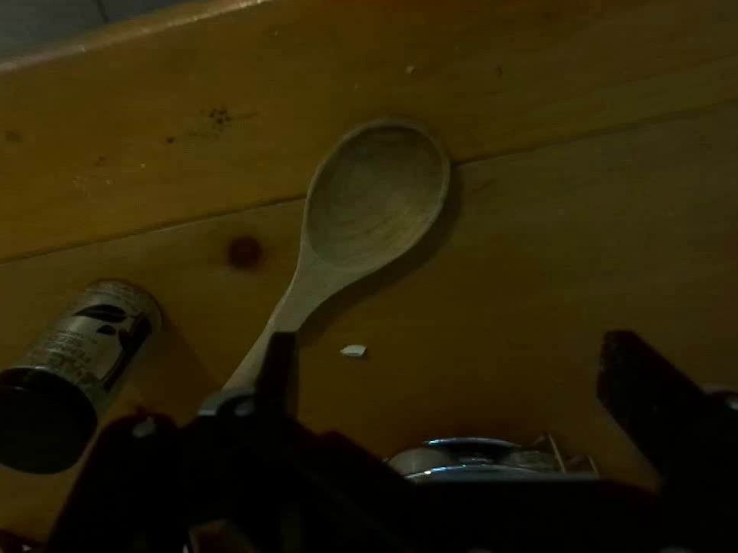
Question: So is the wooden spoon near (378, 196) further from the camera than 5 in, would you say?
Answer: Yes

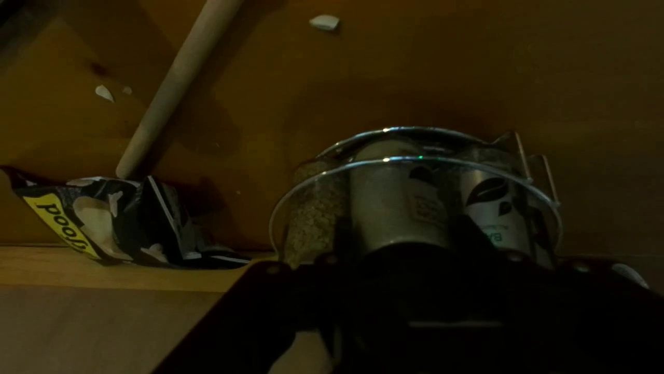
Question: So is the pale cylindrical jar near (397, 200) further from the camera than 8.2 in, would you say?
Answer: No

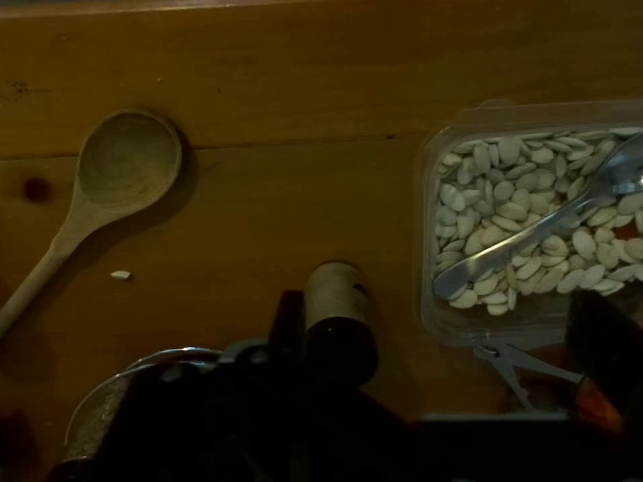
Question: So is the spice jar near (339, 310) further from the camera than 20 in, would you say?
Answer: No

